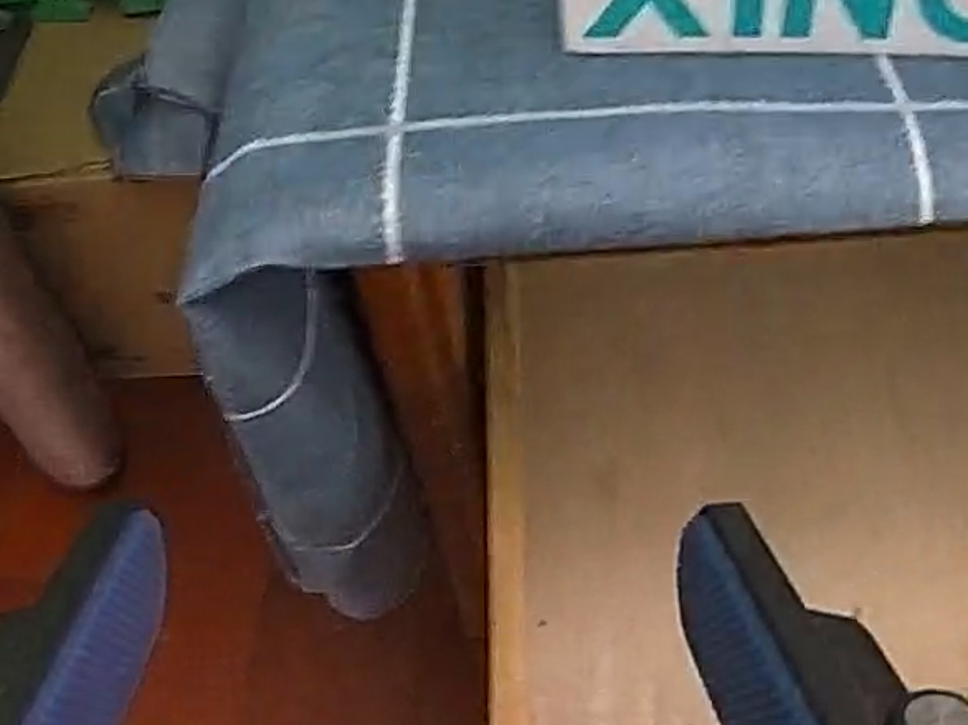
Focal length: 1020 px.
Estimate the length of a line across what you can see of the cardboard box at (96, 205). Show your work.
Real size ≈ 27.4 cm
Edge pixels: (43, 23), (146, 375)
Size in the image = √((146 - 43)² + (375 - 23)²) = 367 px
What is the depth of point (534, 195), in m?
0.220
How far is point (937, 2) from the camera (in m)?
0.219
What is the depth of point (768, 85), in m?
0.233
